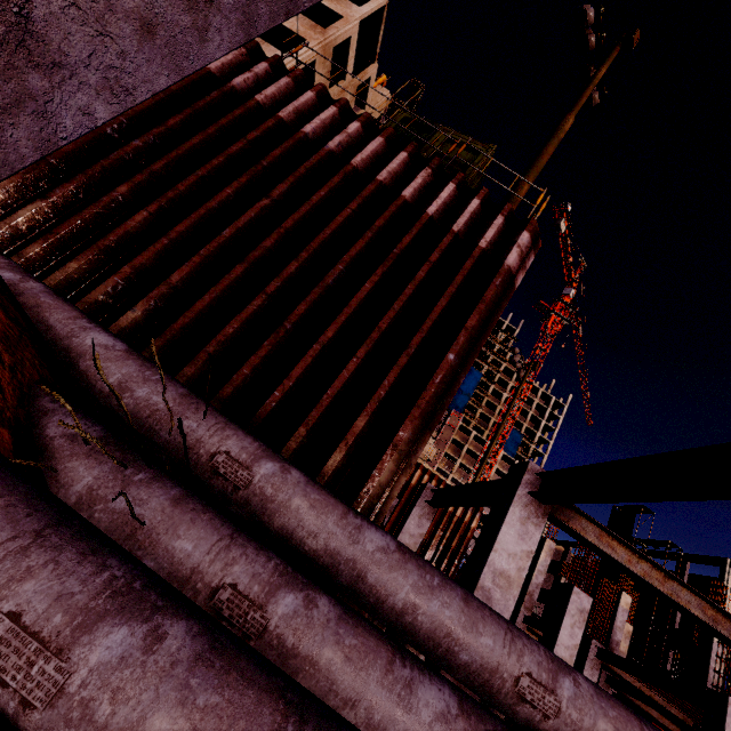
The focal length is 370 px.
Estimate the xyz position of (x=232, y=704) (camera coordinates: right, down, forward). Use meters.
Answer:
(-0.57, 1.46, 1.57)

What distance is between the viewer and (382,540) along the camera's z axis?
3408 millimetres

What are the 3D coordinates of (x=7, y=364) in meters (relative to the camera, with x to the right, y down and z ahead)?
(-2.61, 0.00, 2.67)

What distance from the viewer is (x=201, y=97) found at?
6.11m

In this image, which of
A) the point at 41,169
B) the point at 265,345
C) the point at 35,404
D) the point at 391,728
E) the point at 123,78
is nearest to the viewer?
the point at 123,78

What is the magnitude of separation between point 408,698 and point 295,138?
23.1ft

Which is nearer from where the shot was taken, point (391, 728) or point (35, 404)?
point (391, 728)

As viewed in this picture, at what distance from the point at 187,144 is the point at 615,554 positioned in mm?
9460

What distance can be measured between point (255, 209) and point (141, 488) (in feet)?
13.5

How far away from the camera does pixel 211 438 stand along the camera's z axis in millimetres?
3383

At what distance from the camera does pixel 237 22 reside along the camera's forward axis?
1.81 metres

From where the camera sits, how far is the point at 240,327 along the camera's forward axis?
182 inches

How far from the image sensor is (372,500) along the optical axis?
4203 mm

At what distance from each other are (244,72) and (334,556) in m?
7.65

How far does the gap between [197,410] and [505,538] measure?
4.82 metres

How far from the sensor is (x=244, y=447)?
136 inches

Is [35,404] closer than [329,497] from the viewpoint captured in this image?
Yes

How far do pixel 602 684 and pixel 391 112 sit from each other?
45763 millimetres

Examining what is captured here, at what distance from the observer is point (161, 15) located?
1.51 m

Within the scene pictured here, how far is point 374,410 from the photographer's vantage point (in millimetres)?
4535

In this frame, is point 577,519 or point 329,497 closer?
point 329,497

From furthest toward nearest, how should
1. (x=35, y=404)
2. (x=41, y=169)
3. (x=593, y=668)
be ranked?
(x=593, y=668) > (x=41, y=169) > (x=35, y=404)

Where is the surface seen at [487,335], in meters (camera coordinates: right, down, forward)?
(1.87, -0.47, 5.62)
